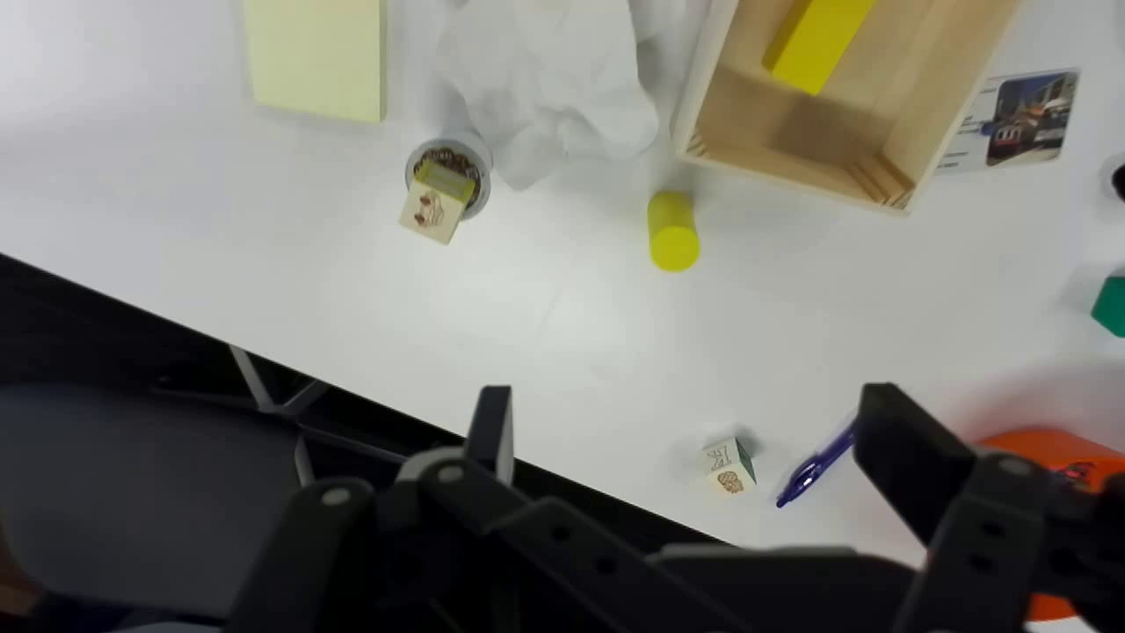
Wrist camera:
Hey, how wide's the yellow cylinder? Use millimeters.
It measures about 26 millimetres.
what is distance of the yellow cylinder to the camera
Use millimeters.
The depth is 374 millimetres.
